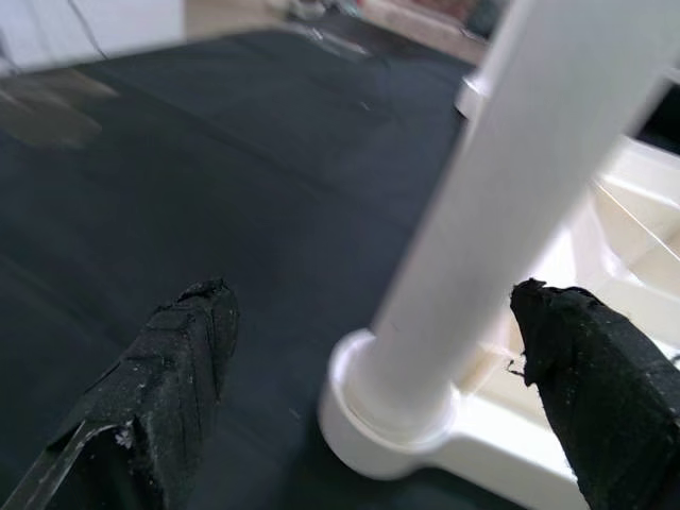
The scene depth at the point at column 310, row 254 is 10 inches.
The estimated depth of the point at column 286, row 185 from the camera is 12 inches.
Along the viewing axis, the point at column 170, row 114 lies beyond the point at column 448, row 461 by 7 inches.
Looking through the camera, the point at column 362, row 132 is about 16 inches away.
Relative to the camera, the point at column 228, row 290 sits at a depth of 4 inches.
